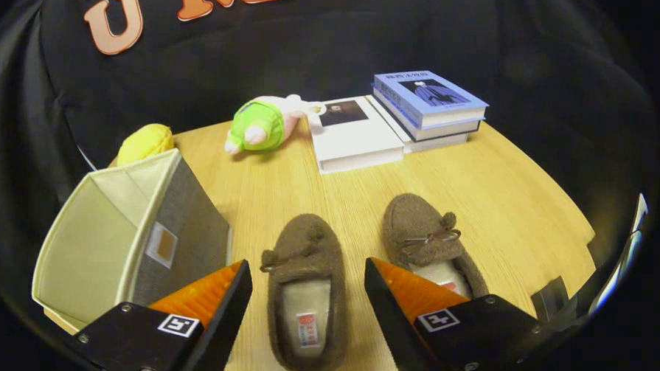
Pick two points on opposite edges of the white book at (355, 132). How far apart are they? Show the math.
Actual span ~ 16.0 cm
Opposite edges: (312, 140), (389, 126)
Span in pixels = sqrt((389 - 312)**2 + (140 - 126)**2) = 78 px
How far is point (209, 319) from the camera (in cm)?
7.6
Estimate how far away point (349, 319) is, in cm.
20.8
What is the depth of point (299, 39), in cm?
64.3
